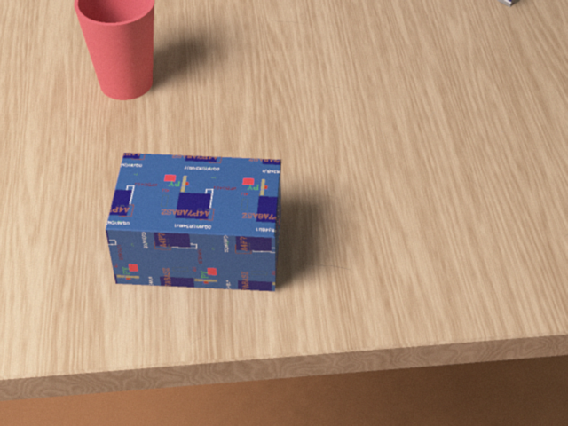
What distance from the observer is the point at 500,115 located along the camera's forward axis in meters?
0.848

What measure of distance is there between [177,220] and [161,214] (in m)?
0.013

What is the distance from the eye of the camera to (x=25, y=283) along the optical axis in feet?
2.371

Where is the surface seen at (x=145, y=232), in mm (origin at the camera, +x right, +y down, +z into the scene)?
(-94, 13, 678)

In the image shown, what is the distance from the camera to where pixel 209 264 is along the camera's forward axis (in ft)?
2.296

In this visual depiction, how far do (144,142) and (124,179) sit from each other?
12.0cm

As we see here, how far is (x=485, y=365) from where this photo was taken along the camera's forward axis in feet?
5.836

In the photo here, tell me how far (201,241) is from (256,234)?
3.9 centimetres

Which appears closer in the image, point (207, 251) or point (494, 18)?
point (207, 251)

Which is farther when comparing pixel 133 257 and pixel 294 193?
pixel 294 193

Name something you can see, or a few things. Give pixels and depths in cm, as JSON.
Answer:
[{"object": "box", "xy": [196, 222], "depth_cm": 68.2}]

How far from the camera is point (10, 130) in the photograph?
832 mm

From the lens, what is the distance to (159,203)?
2.276ft

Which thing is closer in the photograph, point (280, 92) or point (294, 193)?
point (294, 193)

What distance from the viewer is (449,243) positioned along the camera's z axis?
751 millimetres

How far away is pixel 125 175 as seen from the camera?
0.712 metres

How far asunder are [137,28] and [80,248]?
0.187m

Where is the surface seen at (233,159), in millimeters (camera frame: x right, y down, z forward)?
(-36, -39, 724)
